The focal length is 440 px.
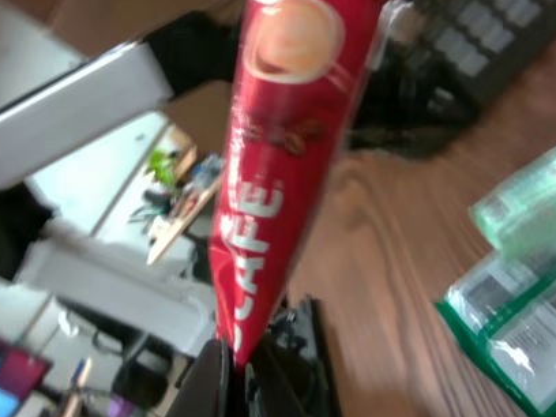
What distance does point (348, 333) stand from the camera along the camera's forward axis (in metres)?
0.55

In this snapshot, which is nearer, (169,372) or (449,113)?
(449,113)

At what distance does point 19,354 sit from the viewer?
140.3cm

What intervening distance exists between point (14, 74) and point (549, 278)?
261.4 centimetres

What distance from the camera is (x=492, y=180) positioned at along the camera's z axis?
0.50m

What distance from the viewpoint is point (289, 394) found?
6.9 centimetres

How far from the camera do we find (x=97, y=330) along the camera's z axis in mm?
2763

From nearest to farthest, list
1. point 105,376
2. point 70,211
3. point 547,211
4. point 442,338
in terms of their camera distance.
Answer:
point 547,211 < point 442,338 < point 70,211 < point 105,376

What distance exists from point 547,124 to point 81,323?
3.22 metres

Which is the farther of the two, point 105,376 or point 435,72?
point 105,376

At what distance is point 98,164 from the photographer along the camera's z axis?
2624 millimetres

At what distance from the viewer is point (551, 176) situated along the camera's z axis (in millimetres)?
378

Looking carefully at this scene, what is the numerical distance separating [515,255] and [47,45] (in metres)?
2.46

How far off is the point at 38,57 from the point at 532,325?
2.53m

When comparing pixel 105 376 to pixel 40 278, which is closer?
pixel 40 278

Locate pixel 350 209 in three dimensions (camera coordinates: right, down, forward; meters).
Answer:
(0.112, 0.001, 0.710)

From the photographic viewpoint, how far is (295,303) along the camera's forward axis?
692 mm

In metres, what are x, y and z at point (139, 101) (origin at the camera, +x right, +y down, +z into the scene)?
(-0.112, -0.086, 0.345)

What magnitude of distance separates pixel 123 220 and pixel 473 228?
2576mm

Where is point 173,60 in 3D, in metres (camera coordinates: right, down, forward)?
(-0.082, -0.116, 0.337)

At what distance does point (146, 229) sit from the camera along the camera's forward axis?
95.72 inches

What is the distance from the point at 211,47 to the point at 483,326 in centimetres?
32.1

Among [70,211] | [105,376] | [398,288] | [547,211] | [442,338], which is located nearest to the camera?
[547,211]
